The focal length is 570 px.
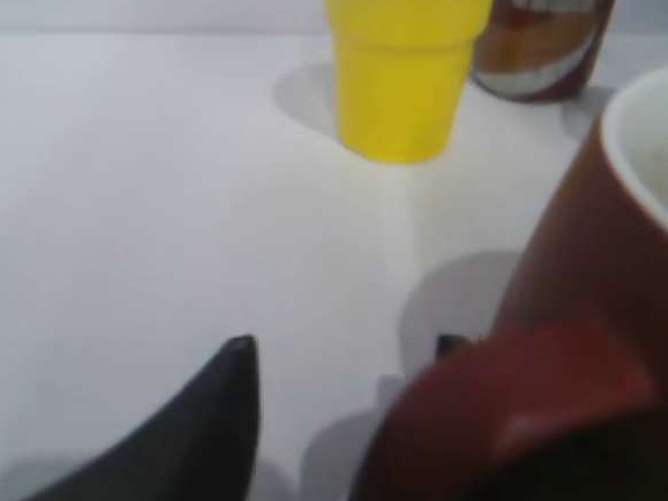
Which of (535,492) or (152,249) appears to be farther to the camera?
(152,249)

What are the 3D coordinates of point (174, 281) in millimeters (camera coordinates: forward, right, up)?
(177, -50, -9)

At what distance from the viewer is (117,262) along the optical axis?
0.183 meters

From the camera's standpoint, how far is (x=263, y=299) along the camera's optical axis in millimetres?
172

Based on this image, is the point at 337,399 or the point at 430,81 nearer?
the point at 337,399

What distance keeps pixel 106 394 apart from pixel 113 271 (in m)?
0.046

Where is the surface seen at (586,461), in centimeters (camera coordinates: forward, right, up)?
(7.5, 3.3, -2.7)

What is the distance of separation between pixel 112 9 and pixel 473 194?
0.237 metres

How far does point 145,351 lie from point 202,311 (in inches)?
0.76

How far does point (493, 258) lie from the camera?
0.187 meters

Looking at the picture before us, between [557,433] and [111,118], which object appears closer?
[557,433]

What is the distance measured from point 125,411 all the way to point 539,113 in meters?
0.212

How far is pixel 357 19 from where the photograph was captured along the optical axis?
18.7 cm

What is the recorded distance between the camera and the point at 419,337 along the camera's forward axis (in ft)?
0.531

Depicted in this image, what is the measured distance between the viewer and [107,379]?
0.151m

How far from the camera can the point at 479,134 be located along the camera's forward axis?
24.5cm

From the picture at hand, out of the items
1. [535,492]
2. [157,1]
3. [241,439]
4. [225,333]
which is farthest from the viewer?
[157,1]

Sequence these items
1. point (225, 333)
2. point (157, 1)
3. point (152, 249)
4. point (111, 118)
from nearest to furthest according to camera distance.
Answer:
point (225, 333) < point (152, 249) < point (111, 118) < point (157, 1)

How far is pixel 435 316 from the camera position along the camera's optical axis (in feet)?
0.550

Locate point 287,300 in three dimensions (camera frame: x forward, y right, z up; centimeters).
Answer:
(17.2, -1.4, -1.5)

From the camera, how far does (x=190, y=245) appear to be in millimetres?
190

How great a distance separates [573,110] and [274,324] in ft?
0.596

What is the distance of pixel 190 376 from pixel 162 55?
0.213 m
